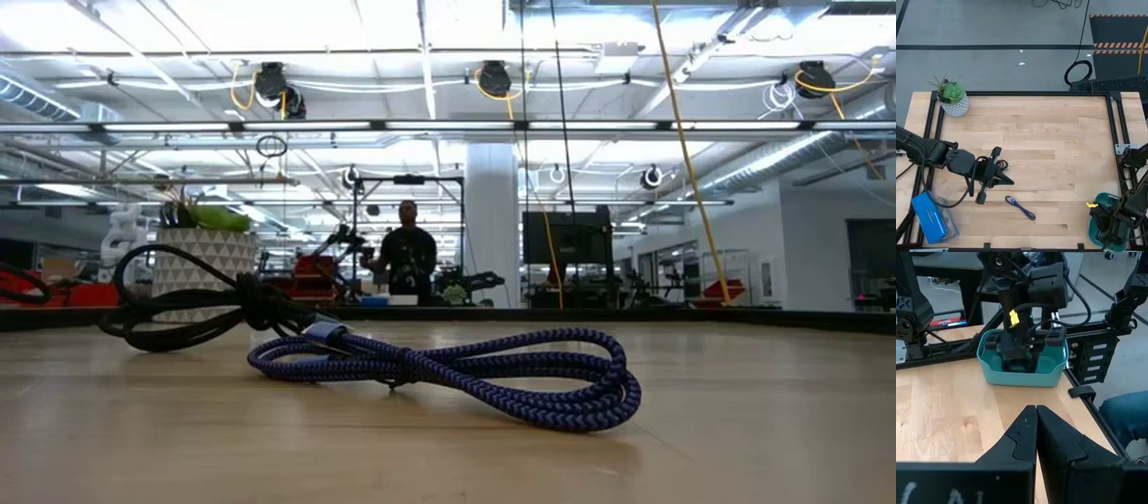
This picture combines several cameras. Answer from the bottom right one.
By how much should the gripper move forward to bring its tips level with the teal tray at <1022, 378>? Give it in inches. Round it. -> 15in
